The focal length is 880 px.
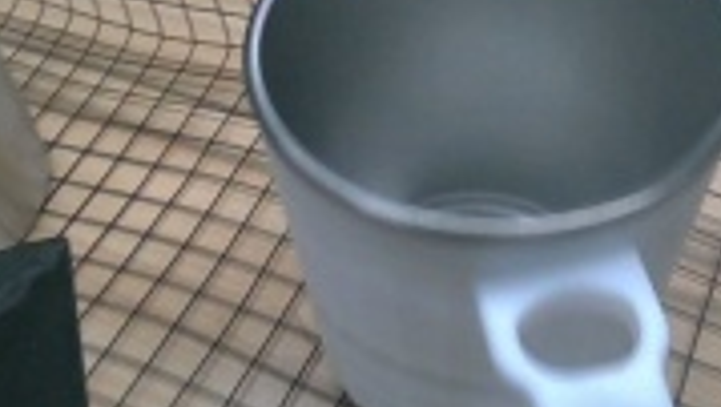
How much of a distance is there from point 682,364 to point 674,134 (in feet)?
0.228

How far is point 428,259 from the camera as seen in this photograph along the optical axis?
0.138 meters

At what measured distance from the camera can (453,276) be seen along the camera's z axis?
14.0 cm

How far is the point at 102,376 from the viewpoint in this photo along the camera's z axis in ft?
0.771

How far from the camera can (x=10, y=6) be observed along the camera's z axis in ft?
1.110

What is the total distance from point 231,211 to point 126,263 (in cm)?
3.4

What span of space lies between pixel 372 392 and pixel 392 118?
0.218ft

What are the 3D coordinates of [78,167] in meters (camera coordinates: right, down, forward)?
(-0.091, -0.012, 0.284)

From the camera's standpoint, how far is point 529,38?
0.665 feet

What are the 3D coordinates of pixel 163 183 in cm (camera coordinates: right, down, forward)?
(-6.2, -0.6, 27.6)

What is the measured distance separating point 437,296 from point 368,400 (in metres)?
0.059

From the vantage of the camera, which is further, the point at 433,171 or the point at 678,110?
the point at 433,171

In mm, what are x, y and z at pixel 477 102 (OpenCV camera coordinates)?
(29, -25, 217)

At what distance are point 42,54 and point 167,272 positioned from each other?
116mm

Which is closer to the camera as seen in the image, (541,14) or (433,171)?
(541,14)

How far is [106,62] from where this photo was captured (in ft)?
1.033

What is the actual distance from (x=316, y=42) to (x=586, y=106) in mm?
66

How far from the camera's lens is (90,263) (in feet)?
0.849

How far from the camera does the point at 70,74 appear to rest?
1.024ft

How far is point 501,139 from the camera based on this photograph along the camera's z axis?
22.3 centimetres
